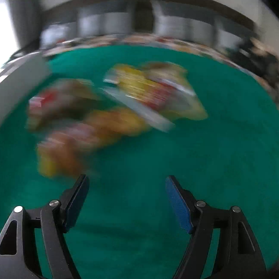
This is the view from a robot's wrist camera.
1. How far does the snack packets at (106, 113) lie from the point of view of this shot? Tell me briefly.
The camera is 18.2 centimeters from the snack packets at (106, 113).
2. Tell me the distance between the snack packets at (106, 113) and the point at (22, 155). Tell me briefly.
They're about 16.6 centimeters apart.
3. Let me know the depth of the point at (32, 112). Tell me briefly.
15.7 centimeters.
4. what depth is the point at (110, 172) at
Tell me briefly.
It's roughly 15.3 centimeters from the lens.
